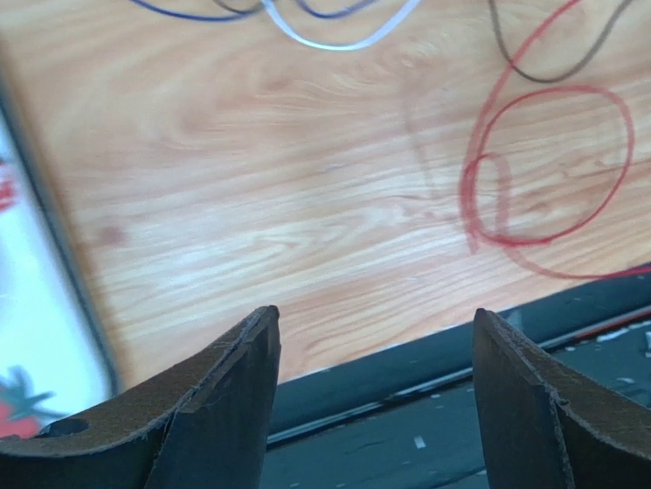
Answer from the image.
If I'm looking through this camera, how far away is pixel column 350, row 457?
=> approximately 359 millimetres
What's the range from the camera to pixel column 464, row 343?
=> approximately 367 millimetres
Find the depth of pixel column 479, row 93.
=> approximately 339 millimetres
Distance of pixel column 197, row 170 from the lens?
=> approximately 332 millimetres
